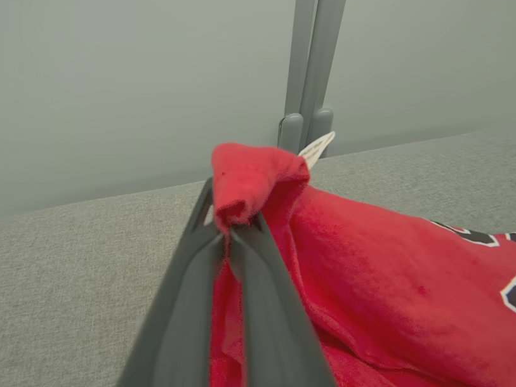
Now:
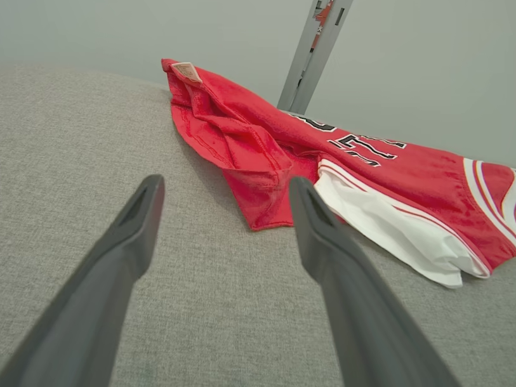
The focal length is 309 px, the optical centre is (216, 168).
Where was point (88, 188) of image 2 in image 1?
out of view
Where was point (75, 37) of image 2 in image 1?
out of view
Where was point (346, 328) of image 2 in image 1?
on the gripper
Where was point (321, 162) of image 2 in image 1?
out of view
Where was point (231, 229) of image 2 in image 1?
out of view
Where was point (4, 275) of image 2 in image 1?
out of view
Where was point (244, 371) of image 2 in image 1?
out of view
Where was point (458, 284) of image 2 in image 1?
out of view
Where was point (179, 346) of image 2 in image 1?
out of view
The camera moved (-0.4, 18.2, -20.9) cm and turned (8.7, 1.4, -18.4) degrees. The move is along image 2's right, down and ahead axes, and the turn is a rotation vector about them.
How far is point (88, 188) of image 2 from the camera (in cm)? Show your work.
Same point in image 1: out of view, so can't triangulate
Estimated depth ≈ 23.8 cm
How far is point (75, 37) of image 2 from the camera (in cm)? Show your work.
Same point in image 1: out of view, so can't triangulate
Estimated depth ≈ 67.7 cm
